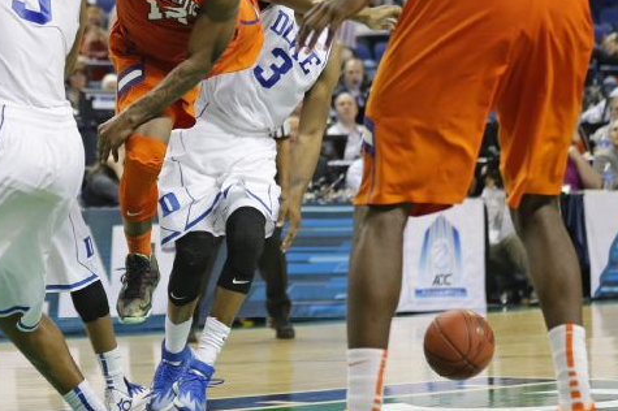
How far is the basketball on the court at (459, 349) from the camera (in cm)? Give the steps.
Edge pixels: (423, 345), (495, 346)
Real size ~ 28.0 cm
Size in pixels = sqrt((495 - 423)**2 + (346 - 345)**2) = 72 px
Focal length ~ 1590 px
Distance = focal length * real size / size in pixels = 1590 * 28.0 / 72 = 618.3 cm
